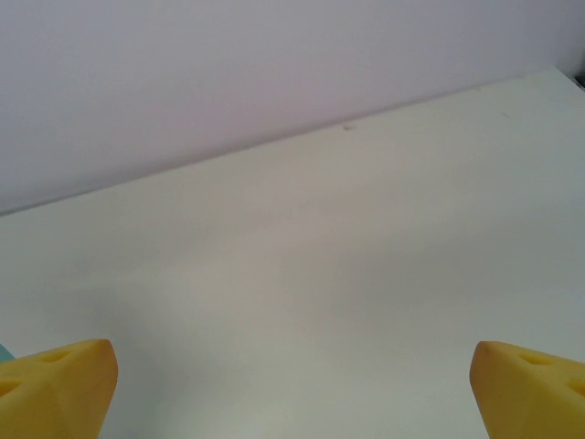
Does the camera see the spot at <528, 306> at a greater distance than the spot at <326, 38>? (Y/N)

N

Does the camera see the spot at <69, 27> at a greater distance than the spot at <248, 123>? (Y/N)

N

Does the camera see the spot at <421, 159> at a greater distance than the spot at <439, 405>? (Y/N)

Y

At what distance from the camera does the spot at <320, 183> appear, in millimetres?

485 mm

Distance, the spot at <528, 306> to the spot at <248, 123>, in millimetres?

470 mm

